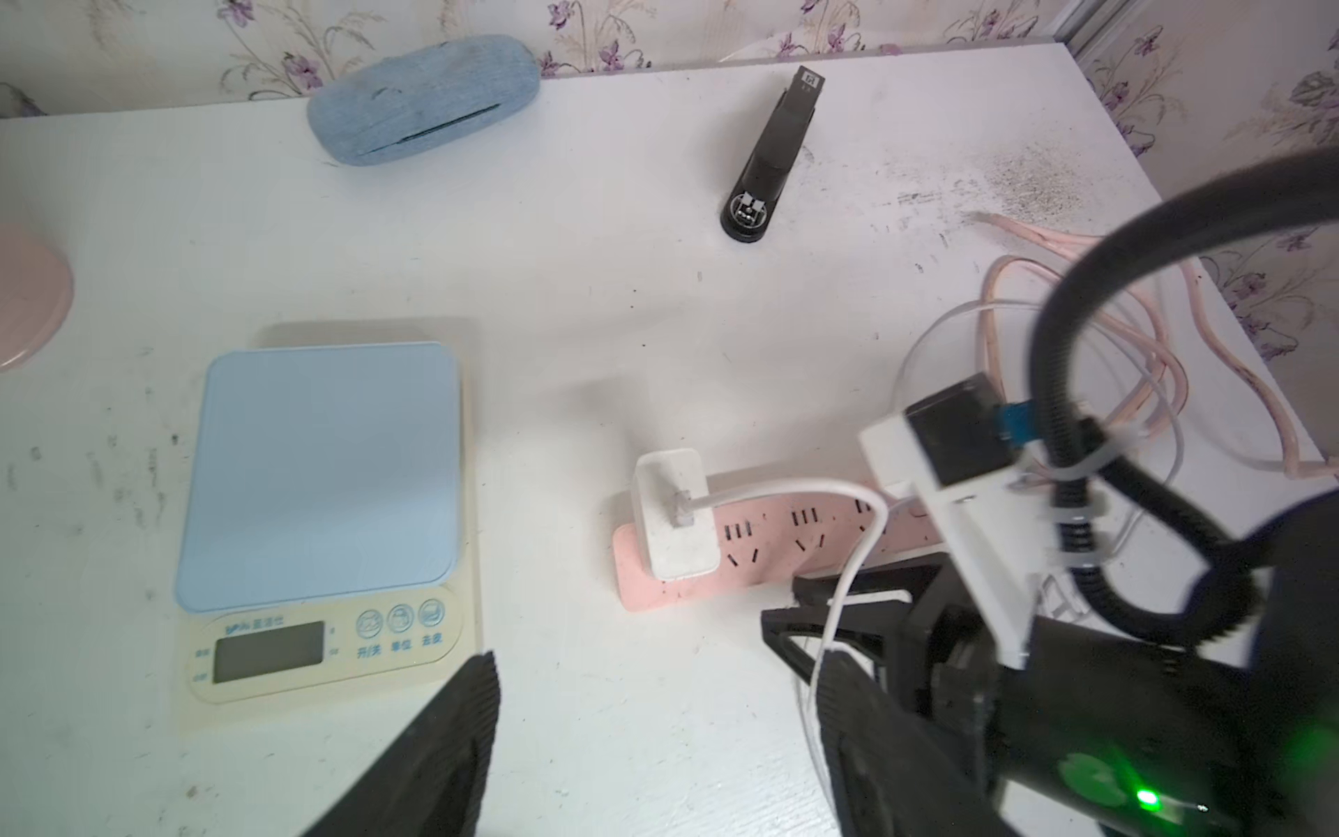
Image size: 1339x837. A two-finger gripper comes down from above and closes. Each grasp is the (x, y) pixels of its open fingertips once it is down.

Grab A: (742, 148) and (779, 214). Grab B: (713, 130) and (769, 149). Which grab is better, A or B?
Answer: A

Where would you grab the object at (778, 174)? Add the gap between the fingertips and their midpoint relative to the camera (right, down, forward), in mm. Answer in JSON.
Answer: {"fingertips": [[755, 127], [808, 156]], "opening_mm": 47, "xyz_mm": [94, -197, 365]}

